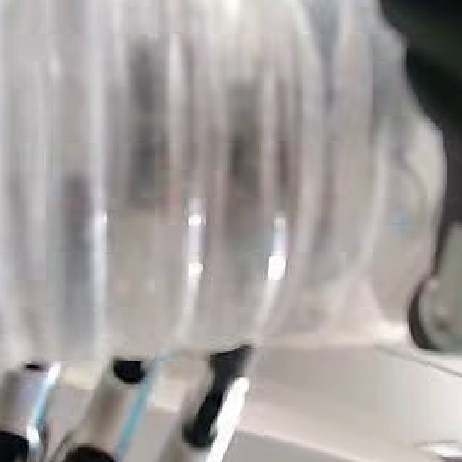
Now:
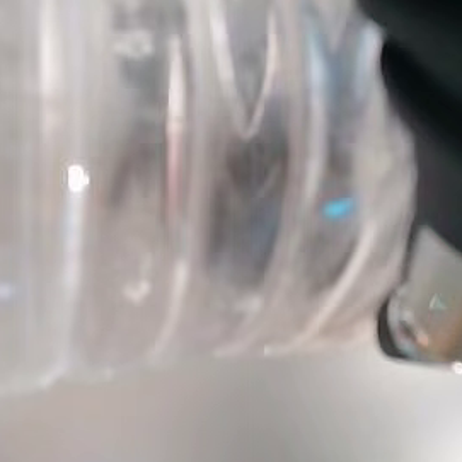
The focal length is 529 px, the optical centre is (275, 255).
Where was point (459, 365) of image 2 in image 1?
on the gripper
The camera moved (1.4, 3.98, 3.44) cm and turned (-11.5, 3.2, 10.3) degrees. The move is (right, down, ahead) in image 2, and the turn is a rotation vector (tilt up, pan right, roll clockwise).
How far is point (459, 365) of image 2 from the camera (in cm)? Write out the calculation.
Match in image 1: it moves with the camera, so can't triangulate
Depth: about 11.0 cm
